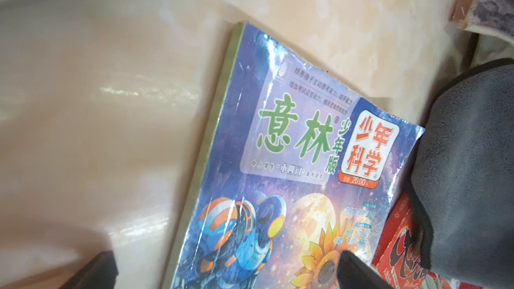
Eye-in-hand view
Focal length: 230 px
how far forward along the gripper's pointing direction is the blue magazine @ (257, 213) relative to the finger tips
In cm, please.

Around 3.5 centimetres to go.

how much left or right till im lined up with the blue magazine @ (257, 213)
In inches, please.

For the blue magazine @ (257, 213): 0.7 inches right.

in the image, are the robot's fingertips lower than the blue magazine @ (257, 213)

Yes.

